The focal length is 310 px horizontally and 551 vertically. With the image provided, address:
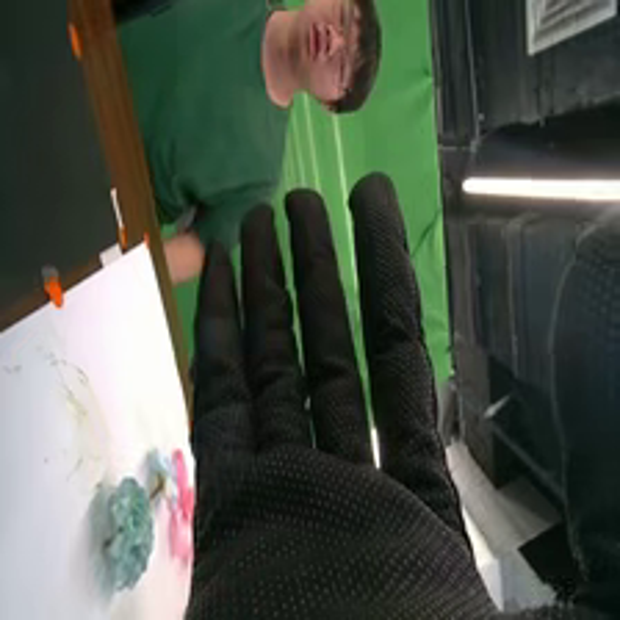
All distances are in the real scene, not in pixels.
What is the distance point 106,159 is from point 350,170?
4.187ft

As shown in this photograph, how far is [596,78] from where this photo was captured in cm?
170.8

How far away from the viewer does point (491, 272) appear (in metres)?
2.63

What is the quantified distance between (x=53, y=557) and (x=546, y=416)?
121.18 inches

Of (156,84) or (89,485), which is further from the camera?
(156,84)

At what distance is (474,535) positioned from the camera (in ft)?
9.70

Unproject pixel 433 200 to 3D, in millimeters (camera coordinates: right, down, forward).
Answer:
(606, -305, 1573)

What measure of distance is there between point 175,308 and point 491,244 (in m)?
2.72

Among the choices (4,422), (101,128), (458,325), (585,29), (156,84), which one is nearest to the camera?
(4,422)

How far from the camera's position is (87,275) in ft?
0.87

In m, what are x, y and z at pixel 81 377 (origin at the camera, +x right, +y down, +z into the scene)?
(-0.177, 0.030, 0.237)

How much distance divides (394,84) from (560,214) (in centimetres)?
139.5

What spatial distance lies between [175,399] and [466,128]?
9.475 ft

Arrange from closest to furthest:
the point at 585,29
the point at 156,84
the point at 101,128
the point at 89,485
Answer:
the point at 89,485 → the point at 101,128 → the point at 156,84 → the point at 585,29

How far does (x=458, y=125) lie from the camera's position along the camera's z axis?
277.7cm

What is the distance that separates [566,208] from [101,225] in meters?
2.56

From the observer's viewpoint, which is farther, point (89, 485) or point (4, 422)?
point (89, 485)

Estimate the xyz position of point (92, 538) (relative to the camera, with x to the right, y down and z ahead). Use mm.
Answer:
(-156, 92, 220)

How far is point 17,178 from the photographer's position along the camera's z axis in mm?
206

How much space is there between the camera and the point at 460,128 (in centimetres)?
275.5

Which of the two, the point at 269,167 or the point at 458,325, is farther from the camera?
the point at 458,325

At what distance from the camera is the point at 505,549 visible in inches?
110.11

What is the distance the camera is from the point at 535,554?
2685 mm
